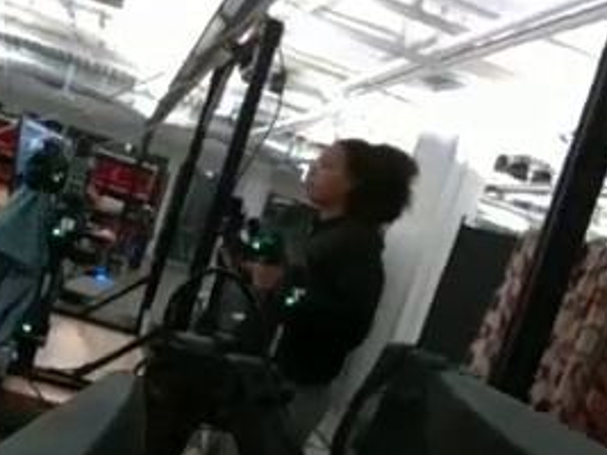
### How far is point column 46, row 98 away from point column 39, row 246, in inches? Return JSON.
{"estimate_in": 149.4}

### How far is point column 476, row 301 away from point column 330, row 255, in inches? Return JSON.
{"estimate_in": 69.2}

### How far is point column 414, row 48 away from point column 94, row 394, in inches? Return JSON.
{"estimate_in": 207.7}

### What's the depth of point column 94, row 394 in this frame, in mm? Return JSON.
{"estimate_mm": 89}

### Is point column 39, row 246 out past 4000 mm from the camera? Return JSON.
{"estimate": false}

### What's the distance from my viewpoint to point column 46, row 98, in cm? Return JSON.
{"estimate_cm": 518.4}

